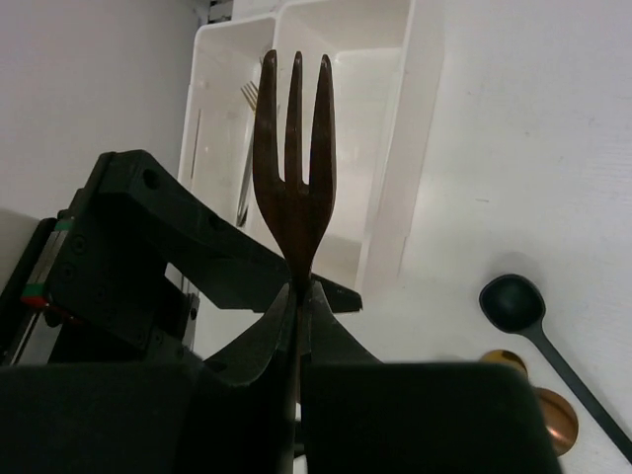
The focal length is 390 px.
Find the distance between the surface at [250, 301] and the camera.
0.196 meters

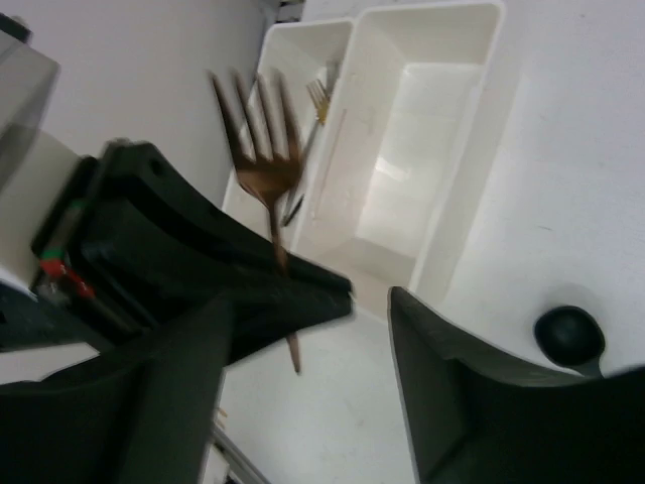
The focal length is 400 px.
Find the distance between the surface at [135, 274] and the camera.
0.128 meters

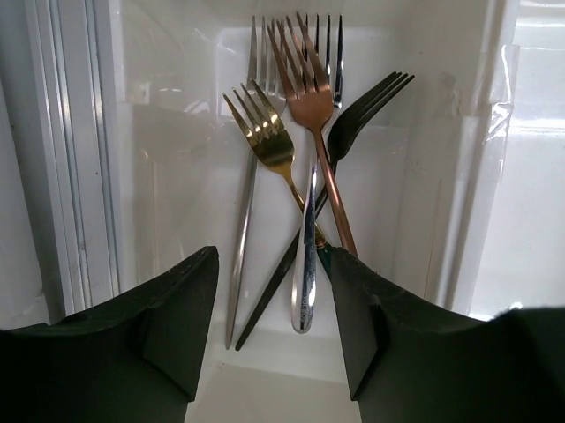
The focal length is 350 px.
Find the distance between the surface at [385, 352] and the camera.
0.068 meters

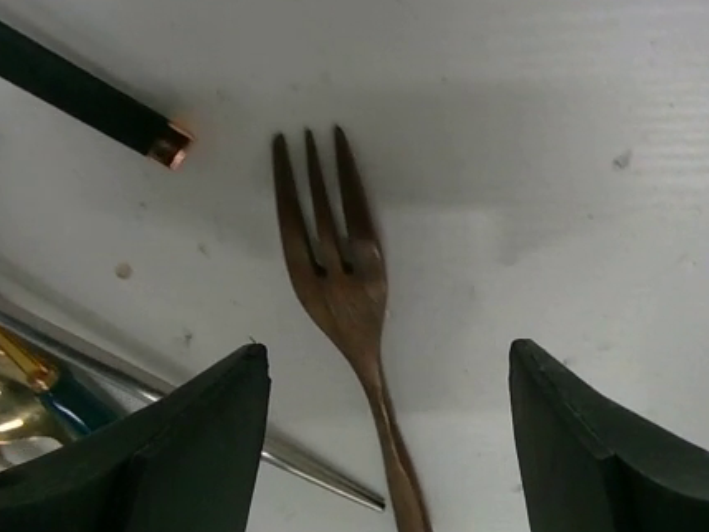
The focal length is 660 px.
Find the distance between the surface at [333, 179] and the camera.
0.154 meters

